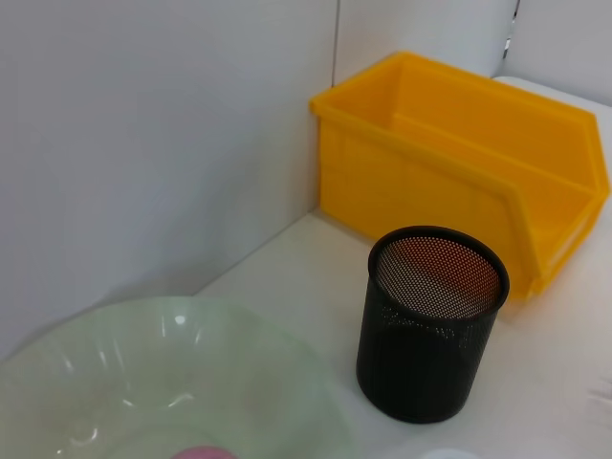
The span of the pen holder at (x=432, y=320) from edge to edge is 7.6 centimeters.
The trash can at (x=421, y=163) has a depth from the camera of 43.6 centimeters.
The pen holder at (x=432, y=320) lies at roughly 32.1 centimeters from the camera.
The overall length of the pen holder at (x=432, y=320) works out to 12.8 centimeters.
